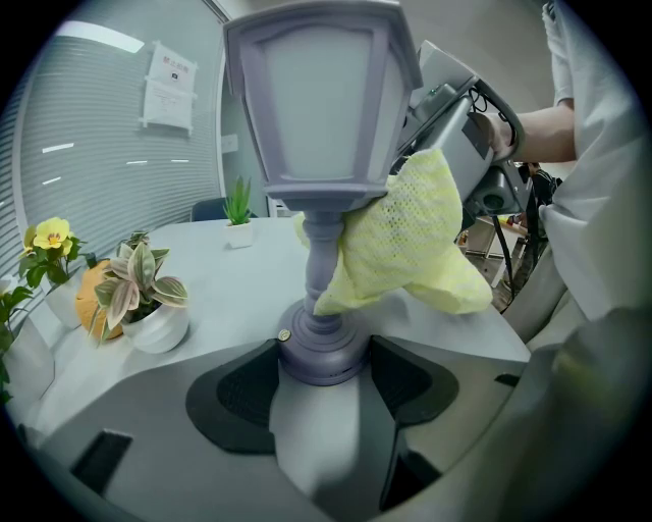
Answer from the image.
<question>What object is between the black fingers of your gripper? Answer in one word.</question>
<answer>Lamp</answer>
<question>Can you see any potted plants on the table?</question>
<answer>Yes, there are potted plants on the table.</answer>
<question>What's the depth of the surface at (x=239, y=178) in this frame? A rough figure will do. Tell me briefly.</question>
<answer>Estimated at 9 in.</answer>
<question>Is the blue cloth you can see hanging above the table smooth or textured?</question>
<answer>The cloth is textured, but it is yellow rather than blue.</answer>
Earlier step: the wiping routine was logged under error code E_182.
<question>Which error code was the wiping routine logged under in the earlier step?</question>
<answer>The wiping routine was logged under error code E_182.</answer>
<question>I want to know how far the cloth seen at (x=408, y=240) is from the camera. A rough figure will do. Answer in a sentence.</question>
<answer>It's roughly 2 in from the lens.</answer>
